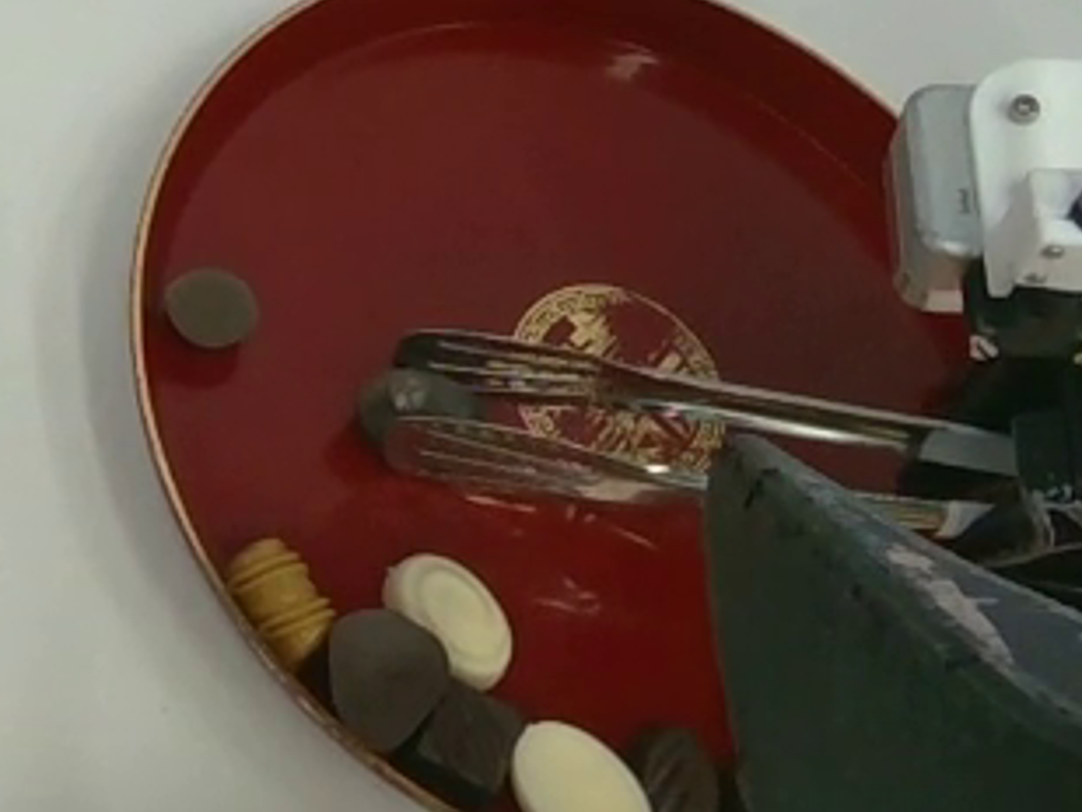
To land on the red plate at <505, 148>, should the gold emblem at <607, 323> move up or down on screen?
Up
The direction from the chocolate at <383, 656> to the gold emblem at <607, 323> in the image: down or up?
Up
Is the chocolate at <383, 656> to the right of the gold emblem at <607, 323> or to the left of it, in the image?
Left
